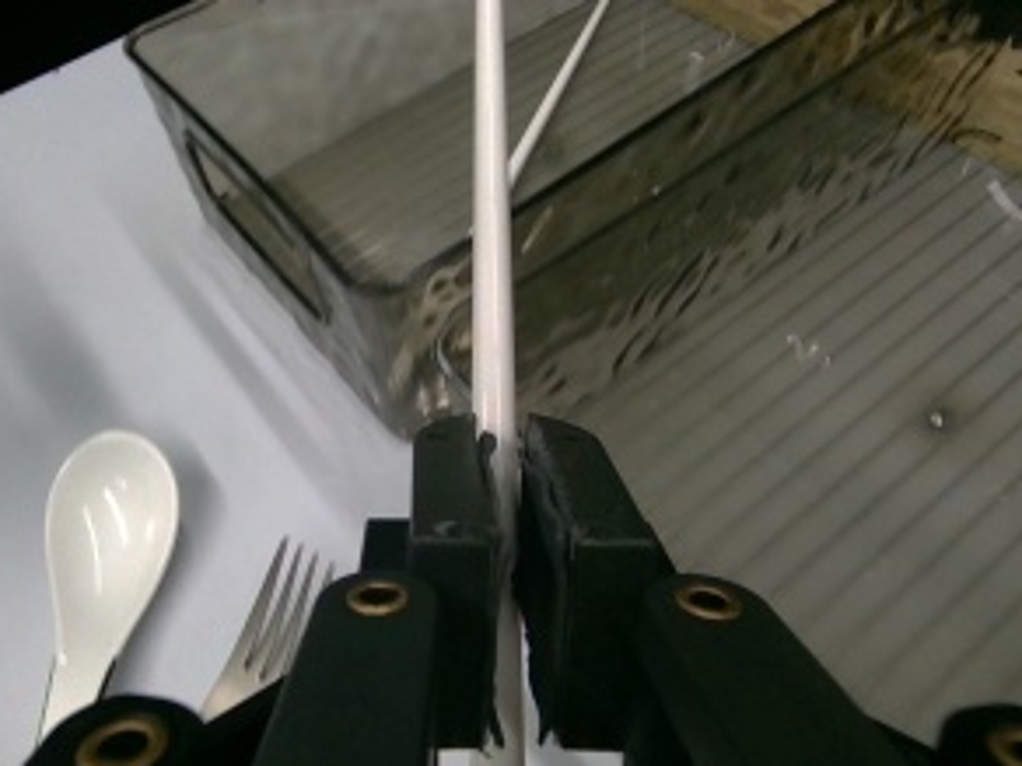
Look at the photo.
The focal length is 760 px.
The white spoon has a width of 32 mm.
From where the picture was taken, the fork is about 215 mm away.
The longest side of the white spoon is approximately 72 mm.
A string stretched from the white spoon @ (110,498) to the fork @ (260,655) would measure 67 mm.
